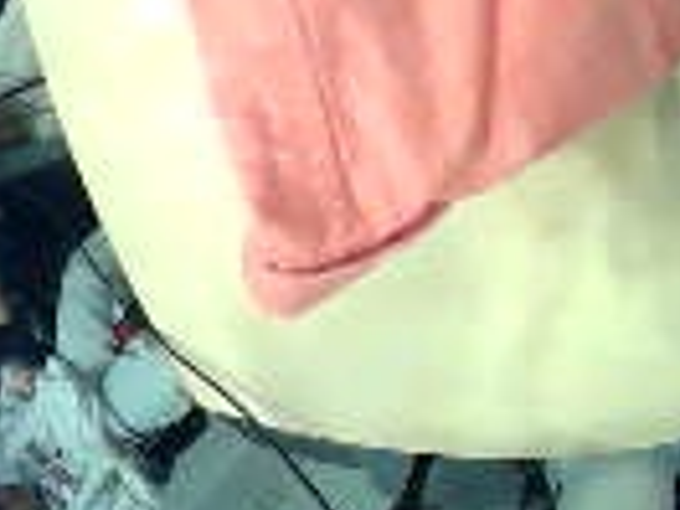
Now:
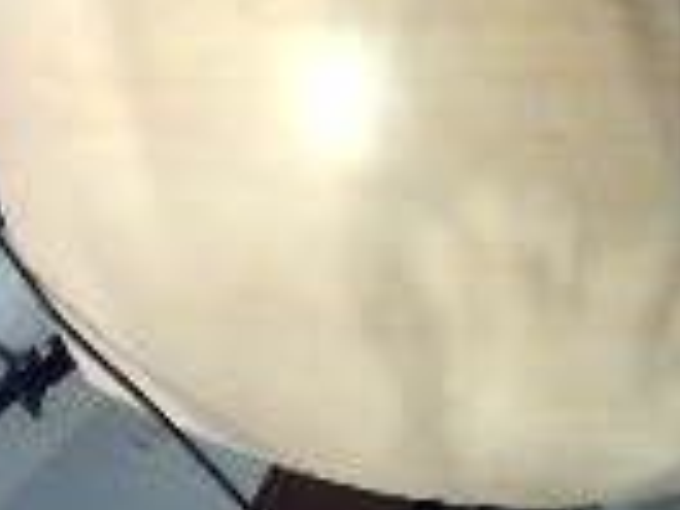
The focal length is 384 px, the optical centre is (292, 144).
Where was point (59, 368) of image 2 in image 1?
[187, 435]
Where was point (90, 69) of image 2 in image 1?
[181, 227]
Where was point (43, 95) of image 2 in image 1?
[161, 238]
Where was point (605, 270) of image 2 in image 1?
[389, 289]
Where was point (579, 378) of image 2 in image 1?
[417, 347]
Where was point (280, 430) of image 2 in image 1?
[306, 404]
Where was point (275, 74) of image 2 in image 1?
[248, 227]
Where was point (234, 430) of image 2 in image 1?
[286, 412]
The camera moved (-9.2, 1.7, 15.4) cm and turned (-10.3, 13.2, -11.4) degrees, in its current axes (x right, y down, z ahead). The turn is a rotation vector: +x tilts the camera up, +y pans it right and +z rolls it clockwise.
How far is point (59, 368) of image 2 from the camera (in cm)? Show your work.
Same point in image 1: (187, 435)
Lens distortion: too large to triangulate
Depth by eye ≈ 89.3 cm
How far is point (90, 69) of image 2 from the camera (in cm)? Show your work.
Same point in image 1: (181, 227)
Lens distortion: too large to triangulate
Depth by eye ≈ 12.8 cm
